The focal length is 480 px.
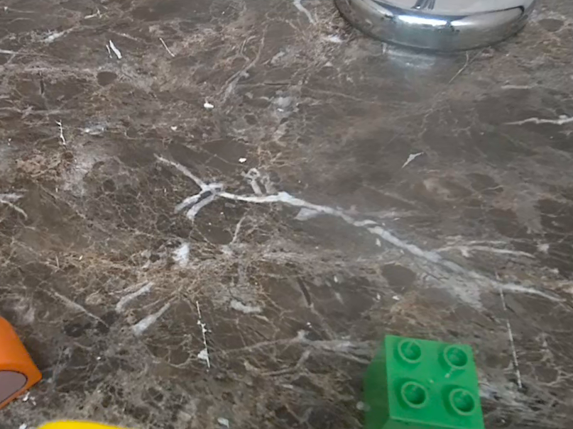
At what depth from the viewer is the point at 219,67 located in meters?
0.365

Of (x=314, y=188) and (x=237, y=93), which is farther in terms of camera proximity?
(x=237, y=93)

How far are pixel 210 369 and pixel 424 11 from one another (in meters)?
0.290

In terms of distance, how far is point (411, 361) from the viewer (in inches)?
7.35

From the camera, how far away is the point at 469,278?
10.49 inches

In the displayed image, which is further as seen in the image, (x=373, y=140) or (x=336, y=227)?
(x=373, y=140)

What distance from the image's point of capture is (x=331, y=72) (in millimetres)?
368

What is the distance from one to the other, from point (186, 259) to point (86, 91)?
0.166m

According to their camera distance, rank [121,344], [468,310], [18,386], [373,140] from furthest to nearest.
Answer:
[373,140]
[468,310]
[121,344]
[18,386]

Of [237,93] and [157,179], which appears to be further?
[237,93]

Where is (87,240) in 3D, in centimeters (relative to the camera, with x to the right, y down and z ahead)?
(-11.4, 1.4, 25.7)

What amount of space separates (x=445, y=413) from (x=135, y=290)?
15.0 centimetres

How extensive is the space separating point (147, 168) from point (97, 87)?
0.092 m

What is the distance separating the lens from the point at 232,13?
41.2 cm

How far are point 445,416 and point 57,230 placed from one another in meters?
0.213

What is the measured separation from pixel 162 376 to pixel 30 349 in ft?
0.227

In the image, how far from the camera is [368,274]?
26.2 cm

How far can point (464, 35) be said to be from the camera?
1.260 ft

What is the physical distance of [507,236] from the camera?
28.6 cm

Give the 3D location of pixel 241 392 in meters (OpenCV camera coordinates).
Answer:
(-0.021, 0.076, 0.213)

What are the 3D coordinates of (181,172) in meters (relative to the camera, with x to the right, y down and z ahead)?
(-0.067, -0.024, 0.296)

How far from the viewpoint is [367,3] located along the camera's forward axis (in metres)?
0.396

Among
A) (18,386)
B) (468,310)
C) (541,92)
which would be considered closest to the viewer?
(18,386)
